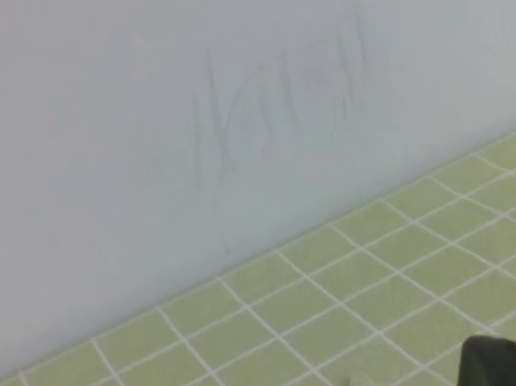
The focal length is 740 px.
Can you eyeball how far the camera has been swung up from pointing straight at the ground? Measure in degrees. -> 60°
